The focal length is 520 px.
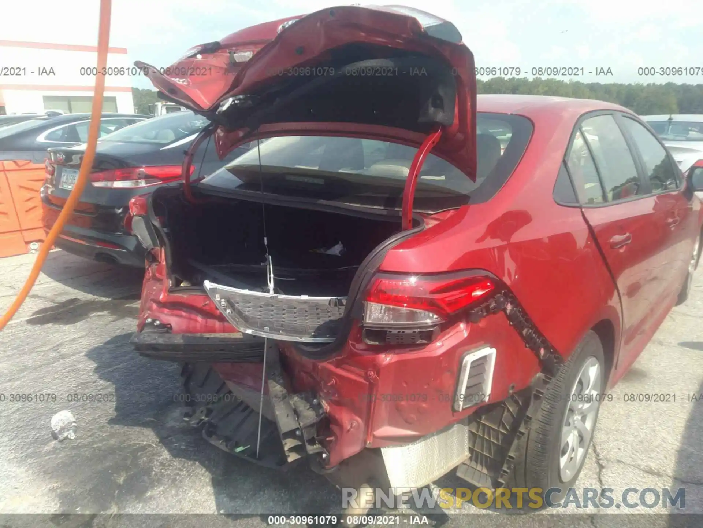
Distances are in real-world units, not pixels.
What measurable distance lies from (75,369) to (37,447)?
845 millimetres

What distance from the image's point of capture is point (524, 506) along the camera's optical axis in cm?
228

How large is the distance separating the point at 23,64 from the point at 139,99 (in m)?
7.05

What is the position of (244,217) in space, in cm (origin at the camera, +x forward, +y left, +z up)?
(308, 64, 28)

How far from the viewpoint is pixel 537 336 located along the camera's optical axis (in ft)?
6.29

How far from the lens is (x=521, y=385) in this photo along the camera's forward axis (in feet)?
6.30

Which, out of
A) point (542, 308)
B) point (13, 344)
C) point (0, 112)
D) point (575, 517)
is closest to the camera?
point (542, 308)

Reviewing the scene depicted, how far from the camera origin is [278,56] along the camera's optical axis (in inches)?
74.0

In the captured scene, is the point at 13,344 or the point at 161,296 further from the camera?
the point at 13,344

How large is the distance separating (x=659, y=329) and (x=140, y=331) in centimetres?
394

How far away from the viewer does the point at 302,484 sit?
2457 mm

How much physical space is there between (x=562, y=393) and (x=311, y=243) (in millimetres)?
1544

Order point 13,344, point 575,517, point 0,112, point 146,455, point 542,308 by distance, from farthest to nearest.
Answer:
point 0,112 > point 13,344 > point 146,455 > point 575,517 > point 542,308

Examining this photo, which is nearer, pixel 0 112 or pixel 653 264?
pixel 653 264

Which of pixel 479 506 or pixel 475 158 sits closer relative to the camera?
pixel 475 158

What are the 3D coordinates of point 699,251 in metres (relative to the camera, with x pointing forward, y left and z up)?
(4.75, -3.19, 0.11)

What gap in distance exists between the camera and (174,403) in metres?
3.12

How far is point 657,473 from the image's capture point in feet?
8.29

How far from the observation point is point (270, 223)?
10.00 ft

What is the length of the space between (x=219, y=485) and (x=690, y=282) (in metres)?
4.49

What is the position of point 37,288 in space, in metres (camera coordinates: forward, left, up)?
(5.13, 3.11, -0.25)

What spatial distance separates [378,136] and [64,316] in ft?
11.6

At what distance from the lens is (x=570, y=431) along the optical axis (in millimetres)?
2312
